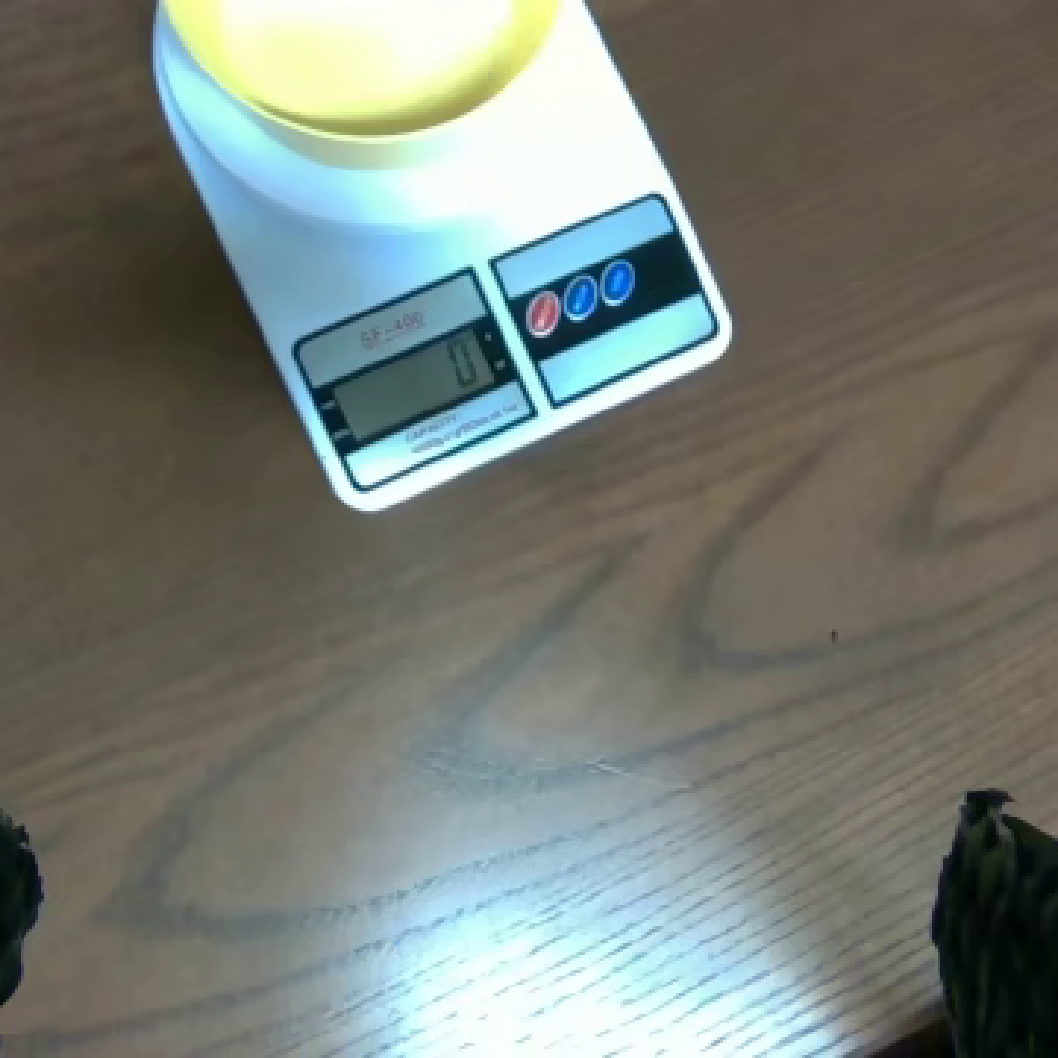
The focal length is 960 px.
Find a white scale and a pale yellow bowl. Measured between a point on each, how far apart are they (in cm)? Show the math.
White scale: pixel (477, 283), depth ≈ 32.6 cm
Pale yellow bowl: pixel (360, 74), depth ≈ 30.9 cm
Offset in the image plane ≈ 7.4 cm
Depth offset = 32.6 − 30.9 = 1.7 cm
Distance = √(offset in the image plane² + depth offset²) = √(7.4² + 1.7²) = 7.6 cm
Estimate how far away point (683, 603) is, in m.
0.34
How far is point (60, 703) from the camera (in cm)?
31.9
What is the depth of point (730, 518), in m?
0.35
